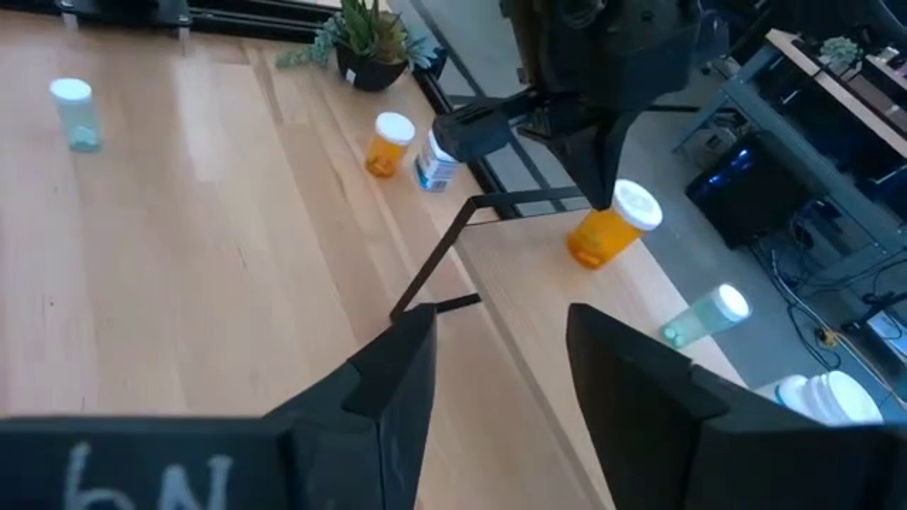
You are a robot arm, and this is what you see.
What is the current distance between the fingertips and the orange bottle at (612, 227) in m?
0.276

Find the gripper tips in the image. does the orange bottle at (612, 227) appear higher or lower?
higher

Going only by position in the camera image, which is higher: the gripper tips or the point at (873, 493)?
the gripper tips

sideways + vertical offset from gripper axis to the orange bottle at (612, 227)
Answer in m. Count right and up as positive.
[0.112, -0.052]

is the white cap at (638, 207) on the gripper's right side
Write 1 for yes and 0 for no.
1

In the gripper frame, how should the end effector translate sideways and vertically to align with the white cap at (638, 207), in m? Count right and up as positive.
[0.129, -0.035]

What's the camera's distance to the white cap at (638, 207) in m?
0.350

